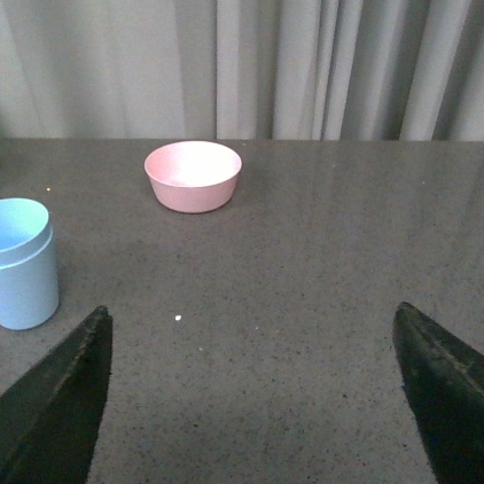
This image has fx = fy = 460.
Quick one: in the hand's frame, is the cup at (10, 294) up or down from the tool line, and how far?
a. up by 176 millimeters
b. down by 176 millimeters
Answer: b. down by 176 millimeters
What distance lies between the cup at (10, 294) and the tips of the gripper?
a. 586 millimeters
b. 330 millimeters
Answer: b. 330 millimeters
